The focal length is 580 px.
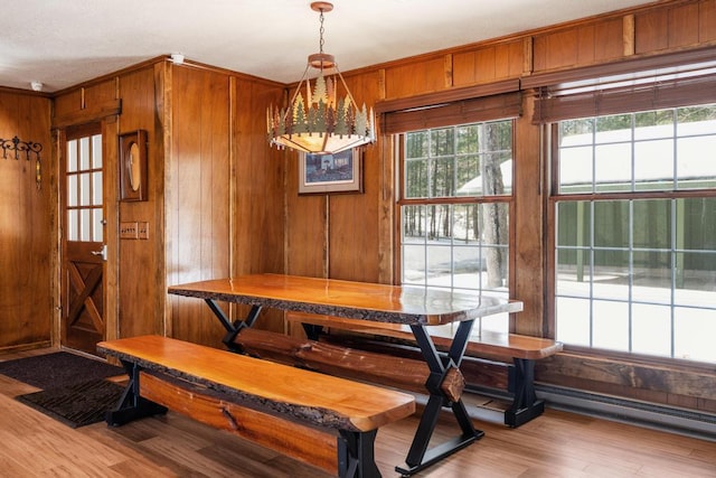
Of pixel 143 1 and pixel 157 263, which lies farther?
pixel 157 263

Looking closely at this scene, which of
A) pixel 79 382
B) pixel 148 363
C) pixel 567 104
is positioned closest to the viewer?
pixel 148 363

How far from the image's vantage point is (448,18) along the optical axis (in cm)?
378

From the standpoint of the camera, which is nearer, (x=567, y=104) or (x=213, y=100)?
(x=567, y=104)

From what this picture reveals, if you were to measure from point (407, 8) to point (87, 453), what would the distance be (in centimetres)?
317

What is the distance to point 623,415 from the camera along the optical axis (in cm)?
365

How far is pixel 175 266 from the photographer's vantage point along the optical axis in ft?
15.5

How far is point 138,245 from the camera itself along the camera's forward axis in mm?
4922

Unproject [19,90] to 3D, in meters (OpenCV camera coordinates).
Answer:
(-3.30, -1.45, 5.64)

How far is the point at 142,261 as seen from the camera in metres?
4.87

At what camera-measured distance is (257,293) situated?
3.56 m

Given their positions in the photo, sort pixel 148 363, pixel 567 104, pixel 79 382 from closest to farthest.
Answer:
pixel 148 363, pixel 567 104, pixel 79 382

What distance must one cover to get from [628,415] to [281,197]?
350cm

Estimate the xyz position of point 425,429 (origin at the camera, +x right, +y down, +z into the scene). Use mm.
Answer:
(347, 974, 2961)

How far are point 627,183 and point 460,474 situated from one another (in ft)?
7.00

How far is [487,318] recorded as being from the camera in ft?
14.4

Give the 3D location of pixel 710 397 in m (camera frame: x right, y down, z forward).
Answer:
(2.04, 0.92, 3.35)

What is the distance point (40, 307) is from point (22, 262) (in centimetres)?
49

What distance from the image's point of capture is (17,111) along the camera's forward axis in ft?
18.6

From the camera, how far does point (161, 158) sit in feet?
15.4

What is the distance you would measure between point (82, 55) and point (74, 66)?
38 centimetres

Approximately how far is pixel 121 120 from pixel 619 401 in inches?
177

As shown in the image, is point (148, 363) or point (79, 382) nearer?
point (148, 363)
